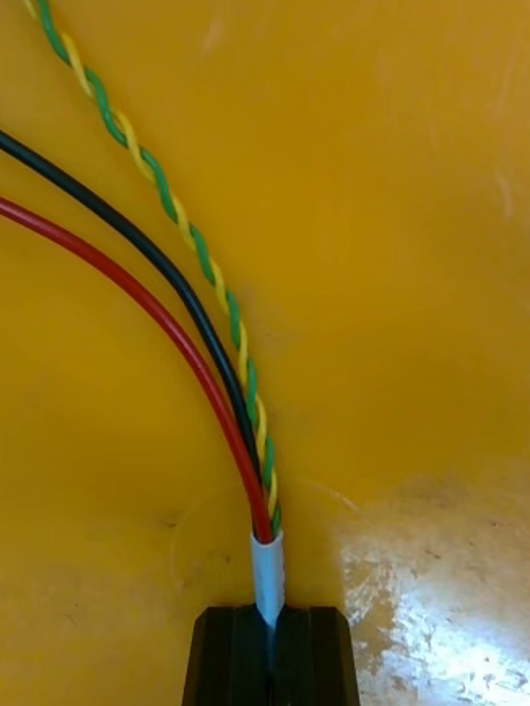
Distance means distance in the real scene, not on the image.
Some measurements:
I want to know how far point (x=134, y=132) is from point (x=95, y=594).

About 7.0 cm apart.

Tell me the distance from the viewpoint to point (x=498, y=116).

Depth: 7.4 cm.

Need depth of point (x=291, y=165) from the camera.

Approximately 7.6 cm.

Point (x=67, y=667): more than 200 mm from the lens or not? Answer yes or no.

No

